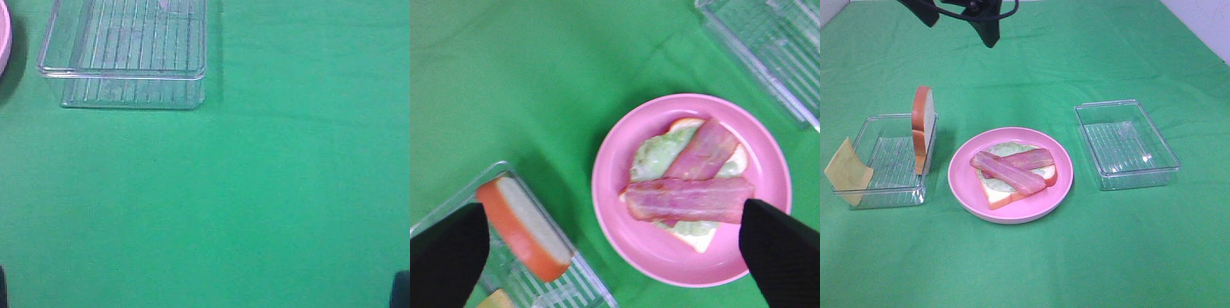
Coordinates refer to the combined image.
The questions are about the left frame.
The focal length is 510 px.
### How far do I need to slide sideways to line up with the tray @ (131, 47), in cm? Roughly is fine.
left 6

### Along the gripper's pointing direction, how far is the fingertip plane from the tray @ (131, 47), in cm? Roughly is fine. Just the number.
38

